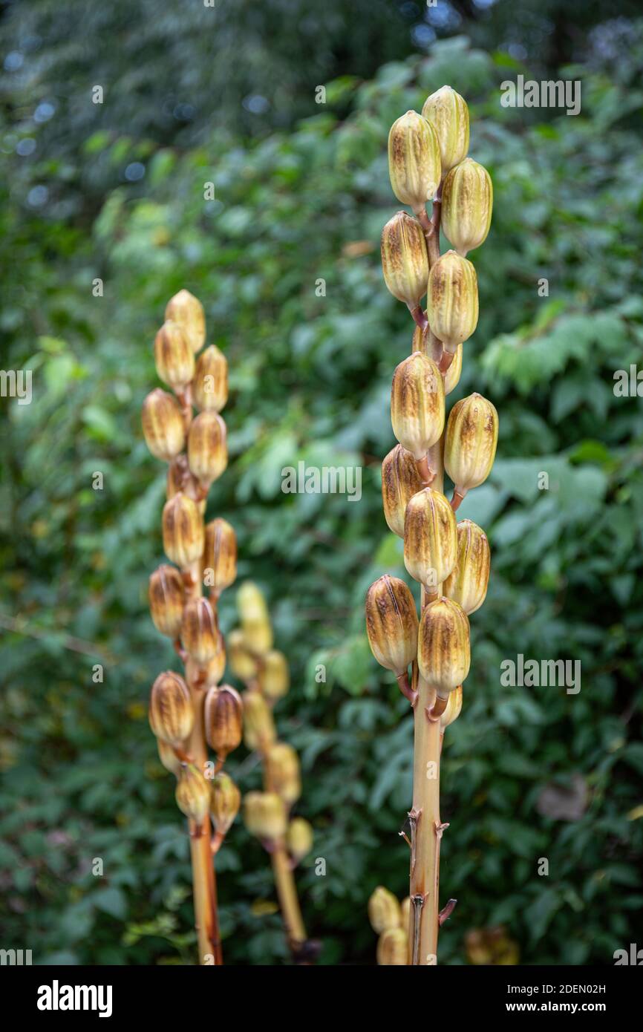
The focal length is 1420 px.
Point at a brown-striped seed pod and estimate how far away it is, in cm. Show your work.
Location: (452, 299)
Edge pixels: (452, 251), (452, 353)
Size in pixels = 353 - 251 = 102 px
True size ≈ 5.8 cm
Distance from the camera = focal length * true size / size in pixels = 1420 * 5.8 / 102 = 80.7 cm
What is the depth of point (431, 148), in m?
0.821
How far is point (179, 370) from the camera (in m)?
0.972
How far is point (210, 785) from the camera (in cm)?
95.8
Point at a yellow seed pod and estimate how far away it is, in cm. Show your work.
Location: (417, 404)
Edge pixels: (417, 351), (418, 458)
Size in pixels = sqrt((418 - 417)^2 + (458 - 351)^2) = 107 px
True size ≈ 6.0 cm
Distance from the camera = focal length * true size / size in pixels = 1420 * 6.0 / 107 = 79.6 cm
